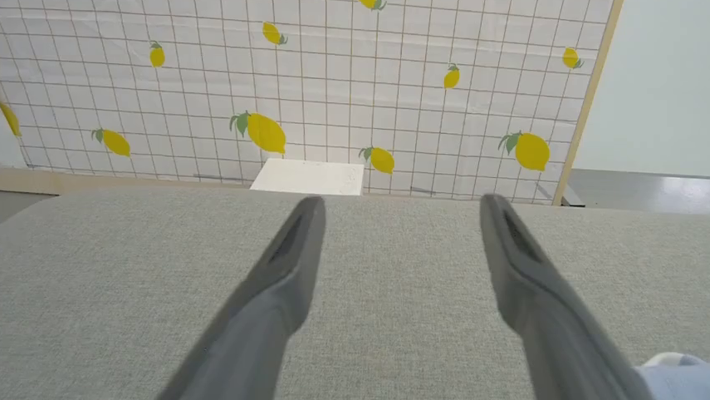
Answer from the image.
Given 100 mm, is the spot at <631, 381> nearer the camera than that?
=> yes
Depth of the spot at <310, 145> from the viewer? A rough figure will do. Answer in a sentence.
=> That's 926 mm.
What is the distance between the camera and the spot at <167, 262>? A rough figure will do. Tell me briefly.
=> About 320 mm.
